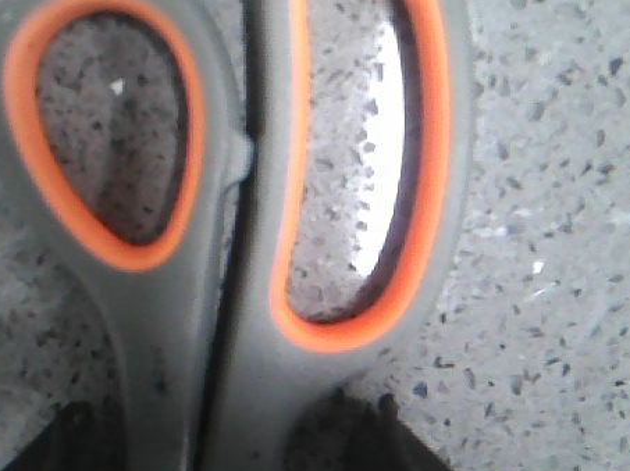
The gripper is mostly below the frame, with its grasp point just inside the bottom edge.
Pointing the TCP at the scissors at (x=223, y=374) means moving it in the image up.
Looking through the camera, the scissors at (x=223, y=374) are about 0.115 metres away.
